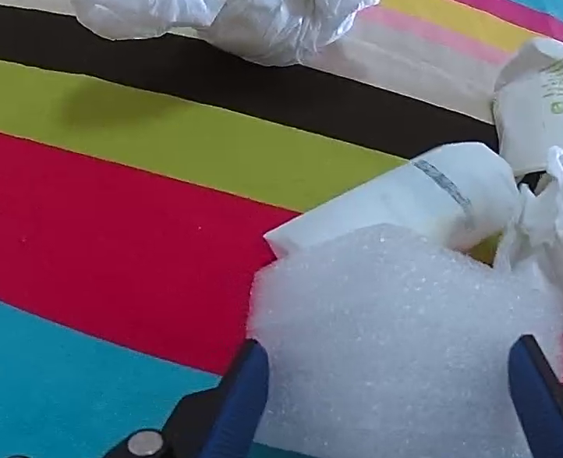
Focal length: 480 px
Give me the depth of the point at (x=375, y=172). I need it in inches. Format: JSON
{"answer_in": 7.7}

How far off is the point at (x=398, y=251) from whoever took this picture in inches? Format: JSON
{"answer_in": 4.9}

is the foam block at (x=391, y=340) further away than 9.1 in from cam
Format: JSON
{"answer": false}

